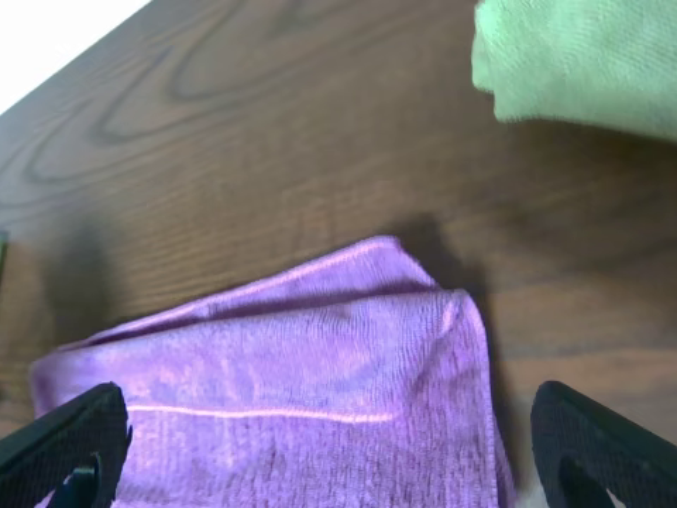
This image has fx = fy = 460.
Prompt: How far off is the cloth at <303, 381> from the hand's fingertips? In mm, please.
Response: 123 mm

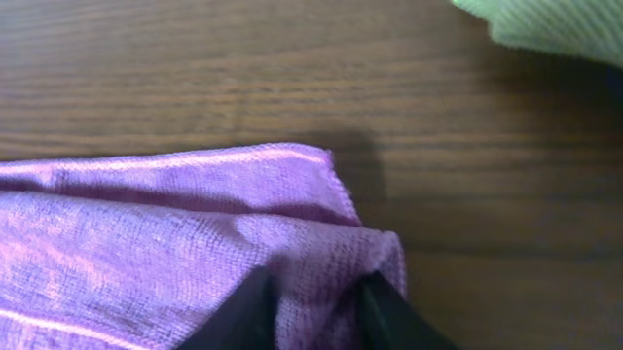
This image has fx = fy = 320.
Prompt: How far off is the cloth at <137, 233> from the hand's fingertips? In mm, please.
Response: 67 mm

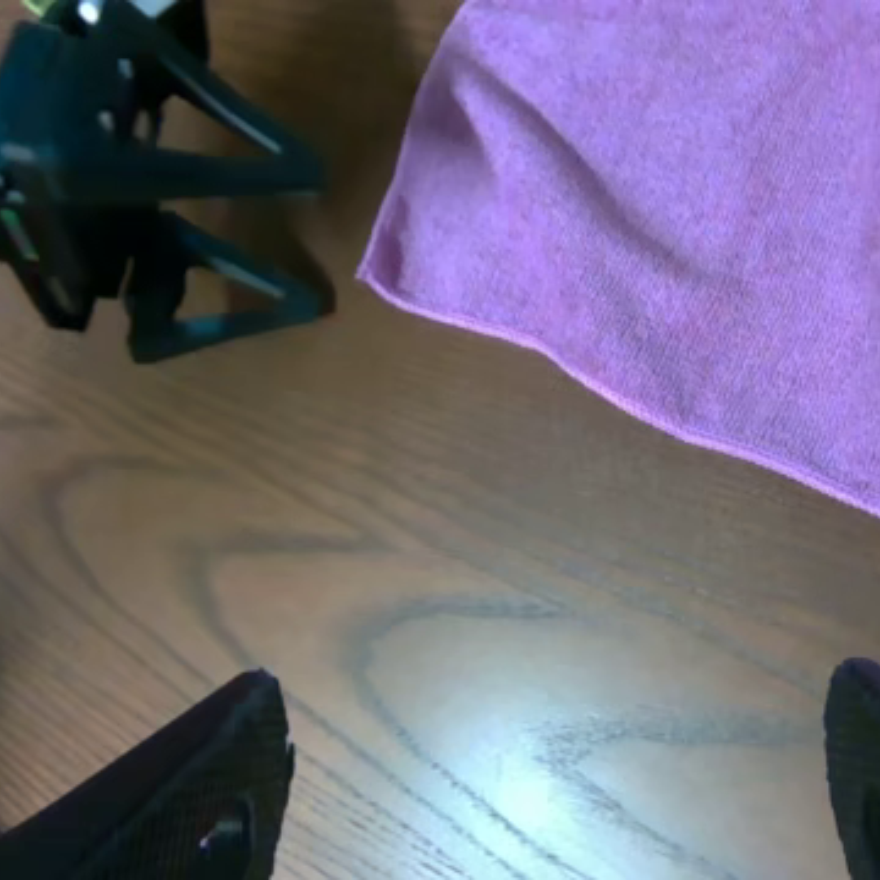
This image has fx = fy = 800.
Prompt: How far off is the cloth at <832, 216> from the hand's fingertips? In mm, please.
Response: 231 mm

